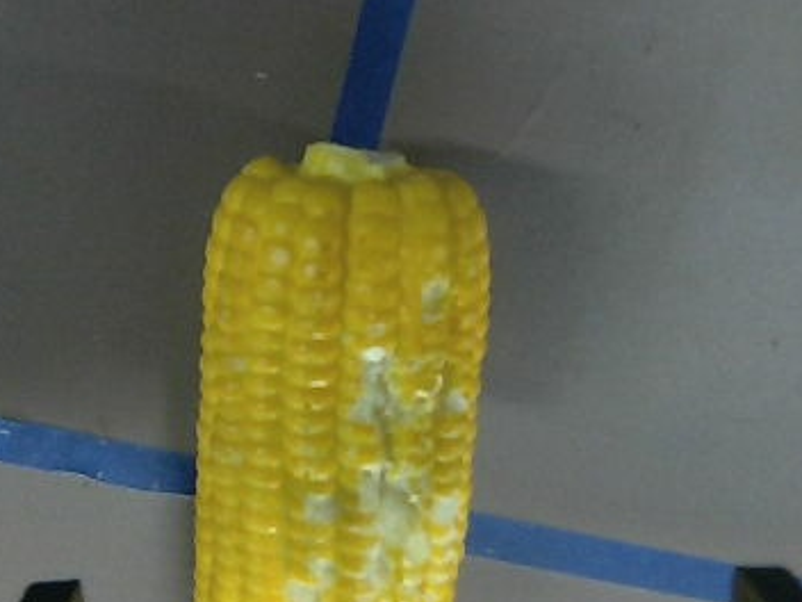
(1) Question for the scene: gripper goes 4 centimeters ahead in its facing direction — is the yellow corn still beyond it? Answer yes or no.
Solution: no
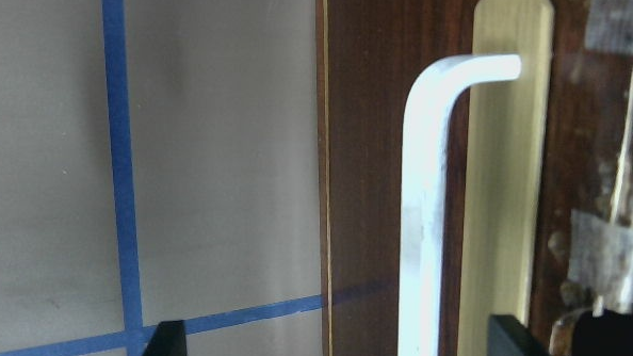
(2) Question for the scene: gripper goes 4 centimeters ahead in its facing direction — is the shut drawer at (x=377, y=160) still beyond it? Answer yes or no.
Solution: yes
